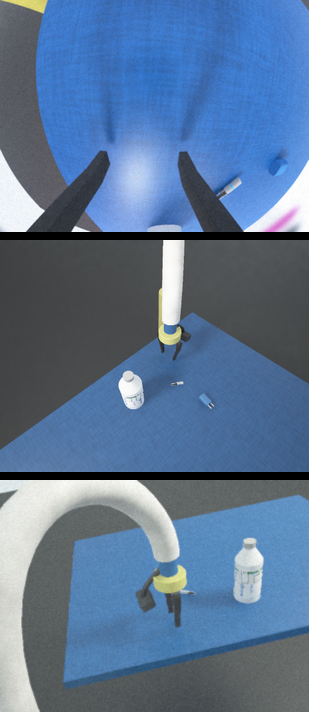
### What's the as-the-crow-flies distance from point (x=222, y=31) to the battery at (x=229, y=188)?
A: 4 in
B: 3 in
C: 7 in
C: 7 in

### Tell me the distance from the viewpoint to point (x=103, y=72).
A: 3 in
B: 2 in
A: 3 in

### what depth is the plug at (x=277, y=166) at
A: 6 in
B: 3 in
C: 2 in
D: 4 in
D: 4 in

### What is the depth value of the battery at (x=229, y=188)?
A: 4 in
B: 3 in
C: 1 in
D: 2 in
A: 4 in

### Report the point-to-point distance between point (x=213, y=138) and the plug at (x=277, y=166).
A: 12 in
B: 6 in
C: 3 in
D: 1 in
B: 6 in

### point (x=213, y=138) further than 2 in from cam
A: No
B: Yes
B: Yes

